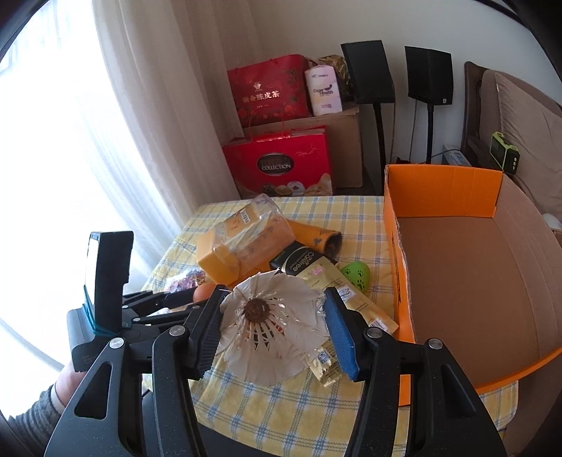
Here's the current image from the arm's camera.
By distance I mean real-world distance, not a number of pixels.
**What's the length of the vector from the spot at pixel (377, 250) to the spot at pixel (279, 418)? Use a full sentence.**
The straight-line distance between the spot at pixel (377, 250) and the spot at pixel (279, 418) is 248 mm.

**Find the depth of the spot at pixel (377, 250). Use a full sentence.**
Relative to the camera, the spot at pixel (377, 250) sits at a depth of 284 mm.

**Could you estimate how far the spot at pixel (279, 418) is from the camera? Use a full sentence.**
Seen from the camera, the spot at pixel (279, 418) lies at a depth of 156 mm.

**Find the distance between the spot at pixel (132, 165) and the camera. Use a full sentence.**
The scene depth at the spot at pixel (132, 165) is 363 mm.

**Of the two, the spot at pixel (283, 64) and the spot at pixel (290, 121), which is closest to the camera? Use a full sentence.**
Of the spot at pixel (283, 64) and the spot at pixel (290, 121), the one in front from the camera's view is the spot at pixel (283, 64).

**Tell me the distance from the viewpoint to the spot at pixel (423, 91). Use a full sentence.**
The distance between the camera and the spot at pixel (423, 91) comes out to 511 mm.

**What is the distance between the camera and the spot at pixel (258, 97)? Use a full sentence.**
The spot at pixel (258, 97) has a depth from the camera of 563 mm.

